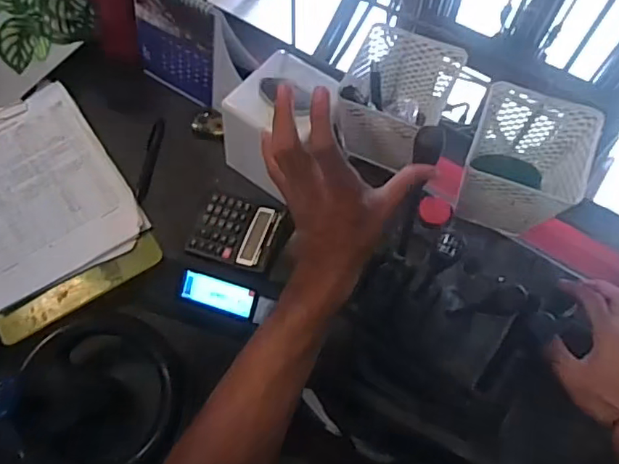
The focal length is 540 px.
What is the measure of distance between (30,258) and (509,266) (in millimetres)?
631

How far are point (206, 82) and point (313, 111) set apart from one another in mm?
415

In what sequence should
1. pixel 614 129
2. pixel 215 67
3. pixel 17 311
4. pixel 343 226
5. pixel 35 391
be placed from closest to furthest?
pixel 343 226 < pixel 35 391 < pixel 17 311 < pixel 215 67 < pixel 614 129

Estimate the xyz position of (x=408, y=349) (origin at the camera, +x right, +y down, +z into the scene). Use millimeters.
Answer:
(111, 133, 631)

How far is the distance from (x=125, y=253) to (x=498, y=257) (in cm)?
49.4

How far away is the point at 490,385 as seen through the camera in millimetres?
630

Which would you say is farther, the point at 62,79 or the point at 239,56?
the point at 62,79

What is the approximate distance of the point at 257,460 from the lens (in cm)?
44.9

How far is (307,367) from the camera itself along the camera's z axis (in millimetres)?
484

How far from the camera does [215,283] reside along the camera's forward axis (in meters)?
0.731

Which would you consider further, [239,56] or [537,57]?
[537,57]

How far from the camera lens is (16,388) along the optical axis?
604mm

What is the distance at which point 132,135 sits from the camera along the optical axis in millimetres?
813

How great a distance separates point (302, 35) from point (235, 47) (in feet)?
6.506

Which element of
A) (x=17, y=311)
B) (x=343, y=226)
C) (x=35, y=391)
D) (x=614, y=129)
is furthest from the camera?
(x=614, y=129)

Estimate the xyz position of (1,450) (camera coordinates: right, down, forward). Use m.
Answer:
(-0.350, 0.248, 0.600)

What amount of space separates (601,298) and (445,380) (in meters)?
0.187

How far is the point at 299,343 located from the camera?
1.575 feet

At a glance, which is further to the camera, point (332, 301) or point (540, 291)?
point (540, 291)

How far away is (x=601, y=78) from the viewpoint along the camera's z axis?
159.7cm

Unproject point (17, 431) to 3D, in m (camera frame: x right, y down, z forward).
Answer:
(-0.334, 0.227, 0.604)

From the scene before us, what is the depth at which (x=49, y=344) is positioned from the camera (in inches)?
26.23

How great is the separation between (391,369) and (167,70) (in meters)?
0.549
